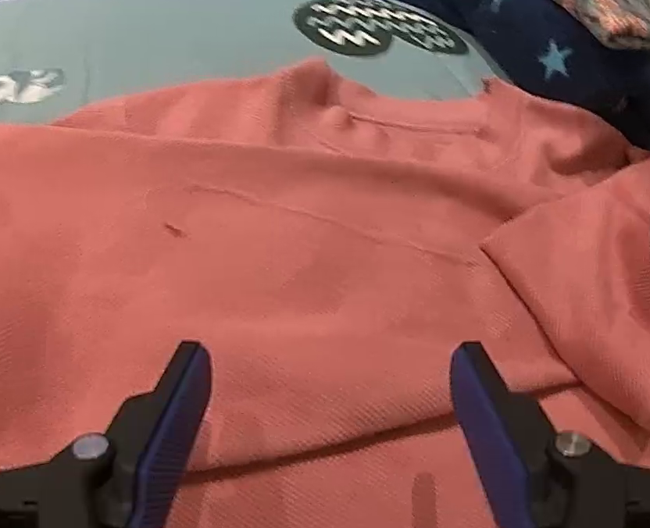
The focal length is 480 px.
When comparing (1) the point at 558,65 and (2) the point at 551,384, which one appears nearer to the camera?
(2) the point at 551,384

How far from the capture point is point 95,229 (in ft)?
0.51

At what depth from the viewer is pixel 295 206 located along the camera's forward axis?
18.7 centimetres

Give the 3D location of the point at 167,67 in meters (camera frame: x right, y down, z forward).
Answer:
(-0.085, -0.104, 0.233)

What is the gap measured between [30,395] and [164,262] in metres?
0.06

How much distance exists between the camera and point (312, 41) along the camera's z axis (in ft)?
0.93

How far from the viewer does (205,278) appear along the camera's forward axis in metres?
0.16

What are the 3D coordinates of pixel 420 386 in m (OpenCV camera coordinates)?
(0.031, 0.040, 0.151)

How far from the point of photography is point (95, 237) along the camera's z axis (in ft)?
0.50

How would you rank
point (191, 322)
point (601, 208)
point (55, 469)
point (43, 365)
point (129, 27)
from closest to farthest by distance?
point (55, 469) < point (43, 365) < point (191, 322) < point (601, 208) < point (129, 27)

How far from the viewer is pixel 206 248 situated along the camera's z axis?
0.17m

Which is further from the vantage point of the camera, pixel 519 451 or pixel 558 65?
pixel 558 65

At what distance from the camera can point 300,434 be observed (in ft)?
0.45

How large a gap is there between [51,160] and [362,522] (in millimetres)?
171

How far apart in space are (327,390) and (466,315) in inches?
2.59

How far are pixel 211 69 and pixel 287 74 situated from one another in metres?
0.05

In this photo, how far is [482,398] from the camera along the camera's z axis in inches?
3.78
